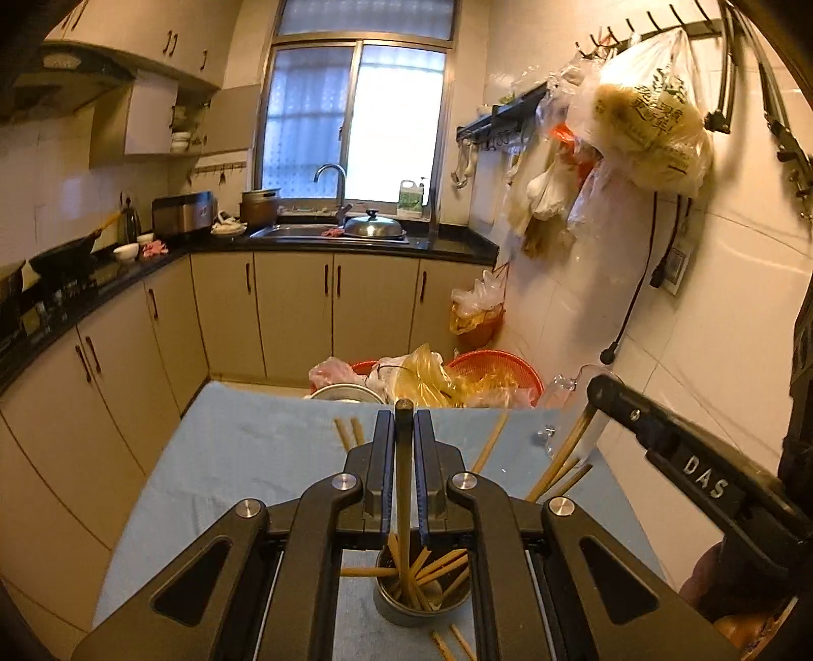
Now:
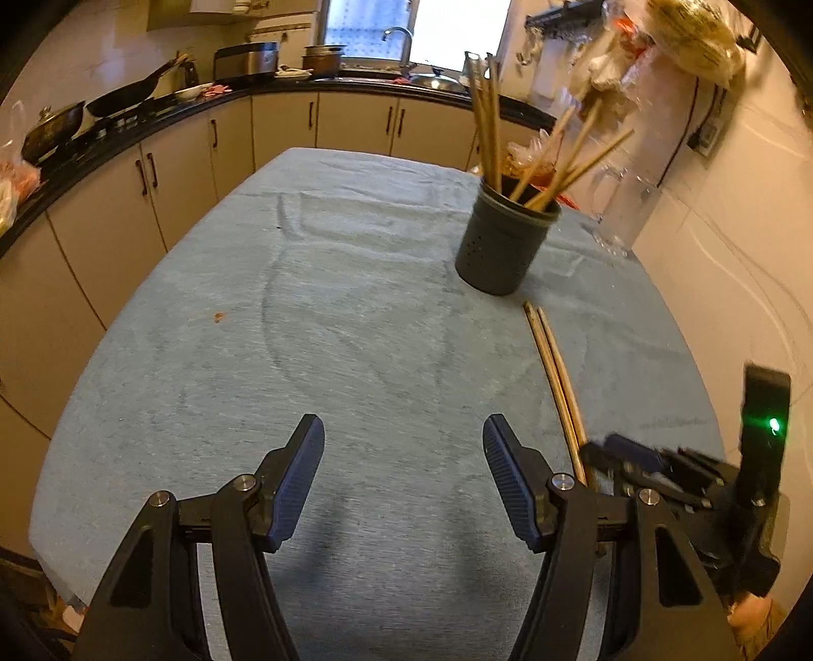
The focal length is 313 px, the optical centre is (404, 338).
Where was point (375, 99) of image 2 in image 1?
[309, 257]
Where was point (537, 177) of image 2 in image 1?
[486, 324]
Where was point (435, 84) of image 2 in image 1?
[370, 230]
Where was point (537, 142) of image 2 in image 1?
[481, 286]
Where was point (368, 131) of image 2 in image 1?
[307, 293]
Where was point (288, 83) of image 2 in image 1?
[224, 241]
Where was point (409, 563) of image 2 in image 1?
out of view
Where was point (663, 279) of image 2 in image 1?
[630, 446]
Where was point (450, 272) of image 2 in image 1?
[368, 609]
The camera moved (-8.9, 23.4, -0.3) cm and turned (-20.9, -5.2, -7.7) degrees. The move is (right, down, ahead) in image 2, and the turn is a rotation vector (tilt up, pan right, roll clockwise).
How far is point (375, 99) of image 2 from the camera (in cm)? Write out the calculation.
Match in image 1: (309, 257)
Lens distortion: too large to triangulate
Depth ≈ 107.6 cm
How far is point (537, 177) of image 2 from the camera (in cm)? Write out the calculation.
Match in image 1: (486, 324)
Lens distortion: too large to triangulate
Depth ≈ 107.9 cm
